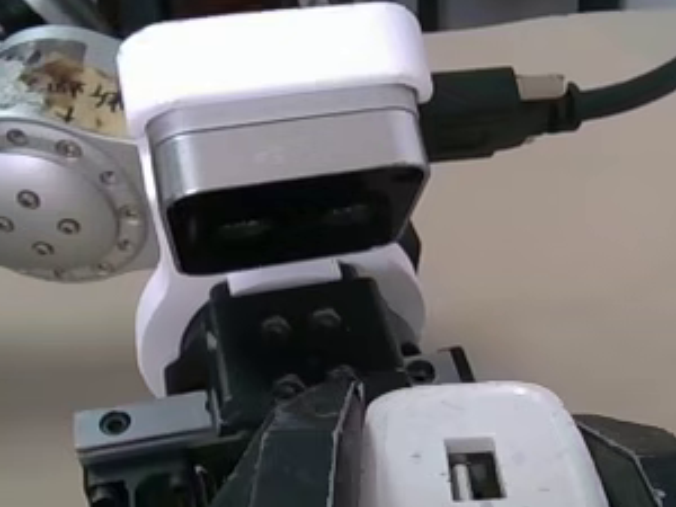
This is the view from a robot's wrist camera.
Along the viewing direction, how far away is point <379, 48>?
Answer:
Approximately 13.2 centimeters.
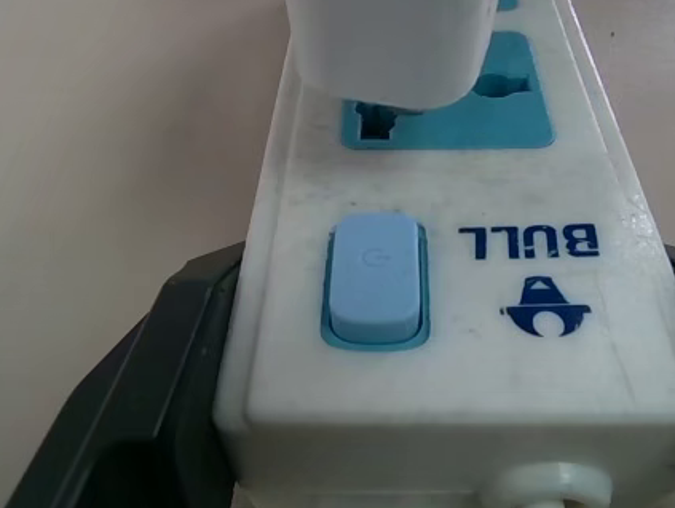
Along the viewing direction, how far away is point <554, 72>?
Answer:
Approximately 10.9 centimeters.
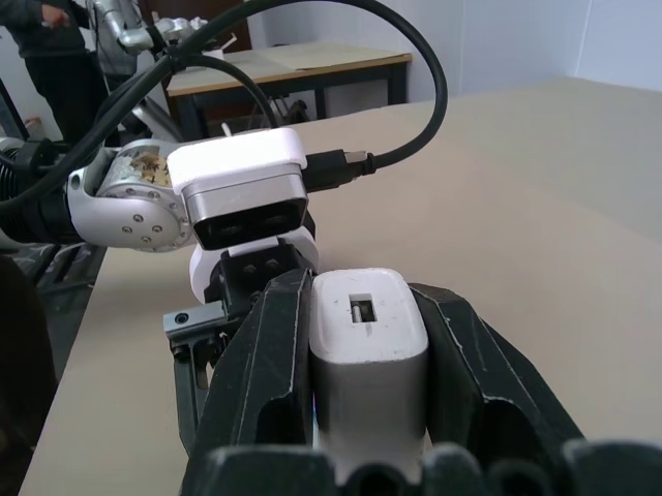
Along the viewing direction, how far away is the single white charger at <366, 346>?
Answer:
Approximately 7.5 centimeters.
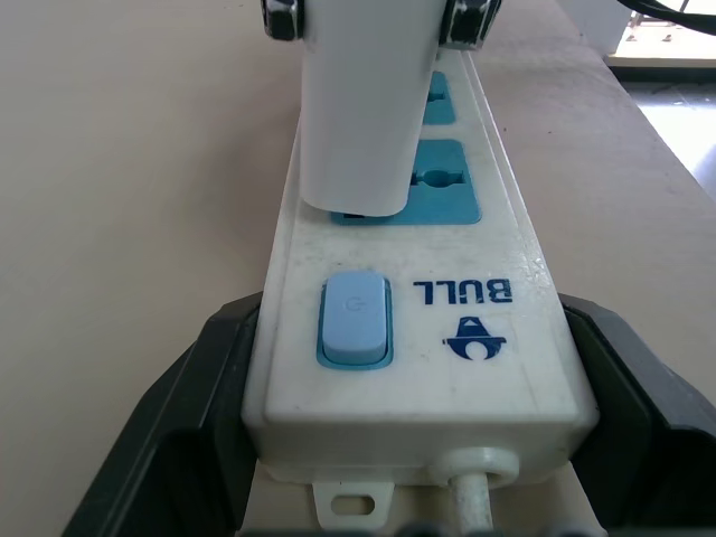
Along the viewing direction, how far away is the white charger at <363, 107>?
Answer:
Approximately 8.0 centimeters.
